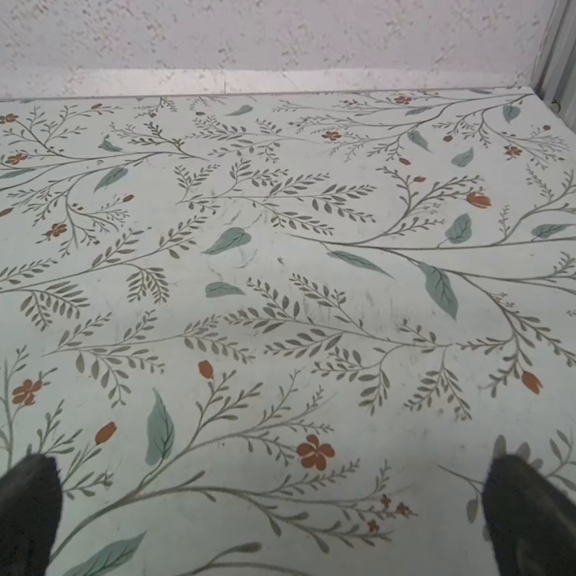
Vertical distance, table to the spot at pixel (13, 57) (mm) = 21
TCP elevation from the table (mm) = 92
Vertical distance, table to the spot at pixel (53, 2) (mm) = 69
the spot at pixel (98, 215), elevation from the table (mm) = 0
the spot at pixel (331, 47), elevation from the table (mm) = 22
